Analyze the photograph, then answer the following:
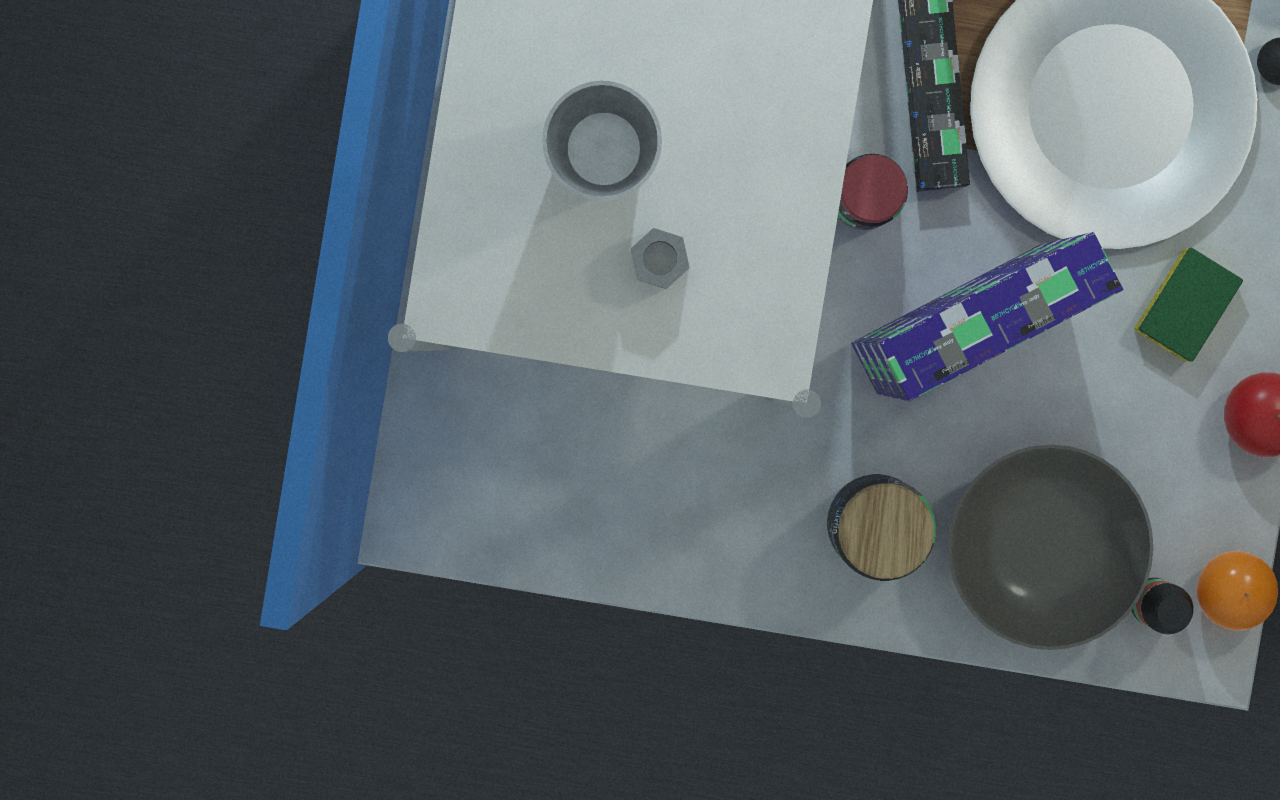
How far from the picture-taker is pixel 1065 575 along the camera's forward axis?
2343mm

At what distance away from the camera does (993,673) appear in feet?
10.17

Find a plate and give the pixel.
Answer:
(1113, 114)

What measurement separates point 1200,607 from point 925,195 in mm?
449

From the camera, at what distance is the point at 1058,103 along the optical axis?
2.33 metres

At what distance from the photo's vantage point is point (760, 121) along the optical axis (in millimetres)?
1862

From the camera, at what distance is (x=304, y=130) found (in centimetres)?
308.7

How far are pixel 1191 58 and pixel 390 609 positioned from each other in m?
1.24

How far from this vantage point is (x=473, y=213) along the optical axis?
1863mm

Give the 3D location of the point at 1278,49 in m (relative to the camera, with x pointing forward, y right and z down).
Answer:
(2.297, 0.566, -0.311)

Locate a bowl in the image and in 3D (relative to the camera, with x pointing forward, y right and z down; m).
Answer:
[1050,547], at (2.343, 0.371, 0.133)

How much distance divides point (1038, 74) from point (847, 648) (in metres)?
0.97

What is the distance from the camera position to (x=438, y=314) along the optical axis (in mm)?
1865

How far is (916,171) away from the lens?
2323mm

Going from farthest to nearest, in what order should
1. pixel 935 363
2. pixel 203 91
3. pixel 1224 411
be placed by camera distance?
pixel 203 91 > pixel 1224 411 > pixel 935 363

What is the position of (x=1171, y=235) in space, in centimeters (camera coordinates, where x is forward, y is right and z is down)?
(232.3, 47.7, -14.8)

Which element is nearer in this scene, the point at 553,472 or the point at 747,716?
the point at 553,472

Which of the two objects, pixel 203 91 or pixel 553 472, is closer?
pixel 553 472

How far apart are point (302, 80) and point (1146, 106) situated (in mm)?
1147
